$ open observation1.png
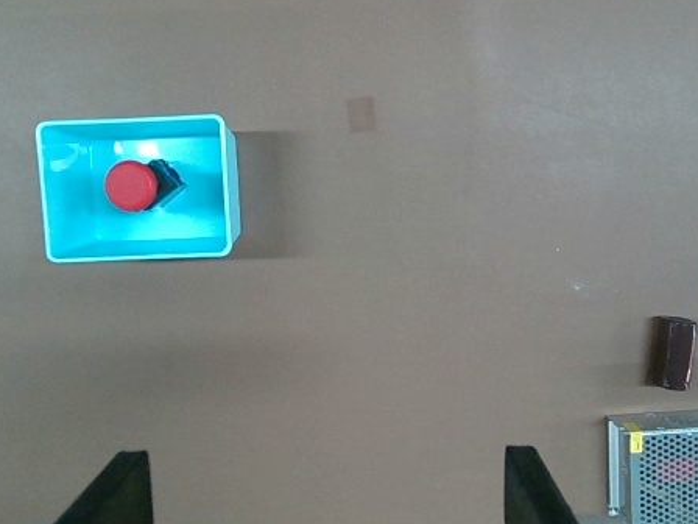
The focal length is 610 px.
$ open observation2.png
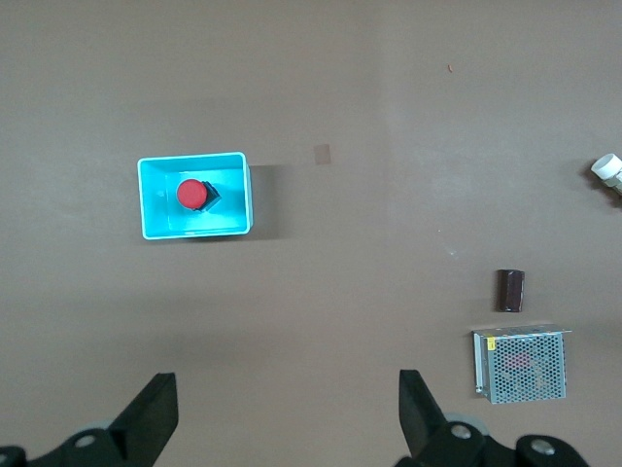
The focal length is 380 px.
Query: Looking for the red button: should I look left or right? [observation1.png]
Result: left
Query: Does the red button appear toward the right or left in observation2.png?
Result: left
